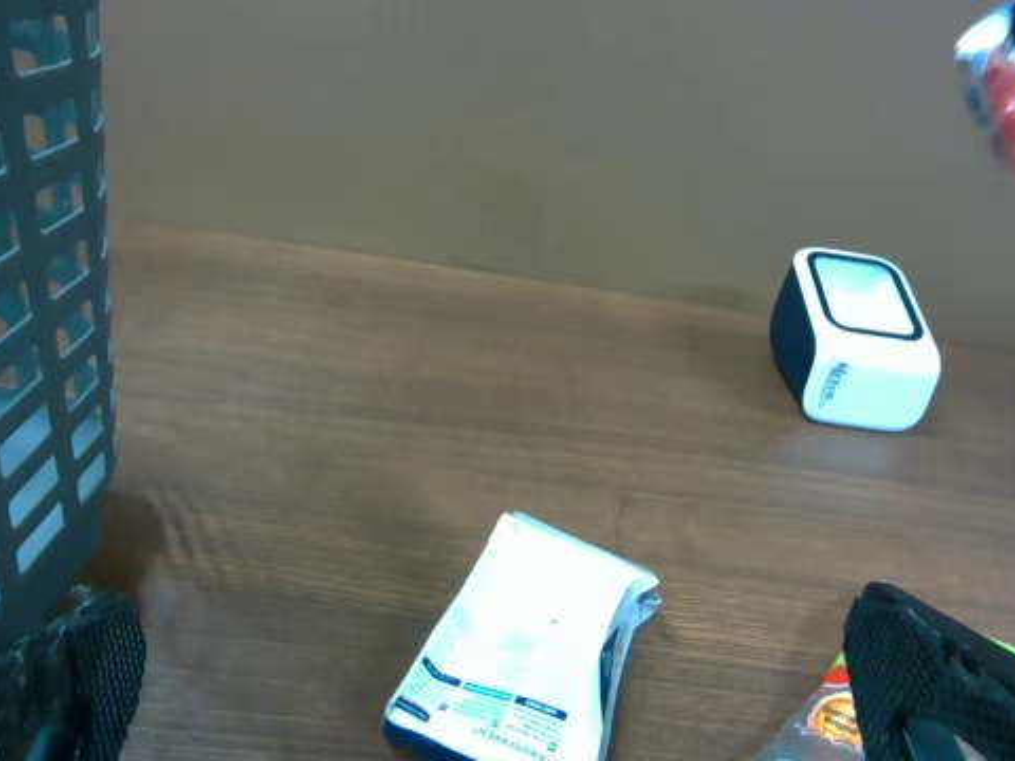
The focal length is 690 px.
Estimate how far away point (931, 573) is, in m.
0.367
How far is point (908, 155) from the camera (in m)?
0.545
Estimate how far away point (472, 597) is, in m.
0.284
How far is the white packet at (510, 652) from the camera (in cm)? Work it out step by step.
Physical span: about 7.2 cm
Edge pixels: (441, 621), (615, 699)
Apparent span = sqrt((615 - 441)^2 + (699 - 621)^2) = 191 px
Distance = focal length * physical span / apparent span = 690 * 7.2 / 191 = 26.0 cm
